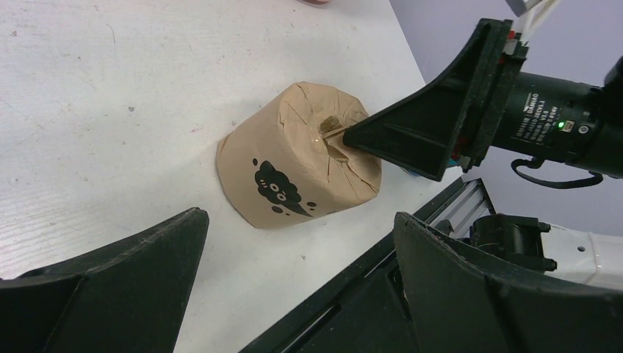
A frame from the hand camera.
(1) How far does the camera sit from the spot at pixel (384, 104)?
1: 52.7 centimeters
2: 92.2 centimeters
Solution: 1
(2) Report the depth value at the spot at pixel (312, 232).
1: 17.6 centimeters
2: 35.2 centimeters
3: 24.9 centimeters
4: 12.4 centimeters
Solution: 2
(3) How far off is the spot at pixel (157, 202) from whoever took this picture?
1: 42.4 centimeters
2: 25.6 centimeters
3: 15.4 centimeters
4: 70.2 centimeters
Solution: 2
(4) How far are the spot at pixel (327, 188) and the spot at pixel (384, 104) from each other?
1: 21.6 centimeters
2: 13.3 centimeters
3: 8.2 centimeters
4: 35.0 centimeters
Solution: 4
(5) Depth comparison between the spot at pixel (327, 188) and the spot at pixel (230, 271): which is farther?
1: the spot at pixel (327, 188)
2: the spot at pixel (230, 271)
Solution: 2
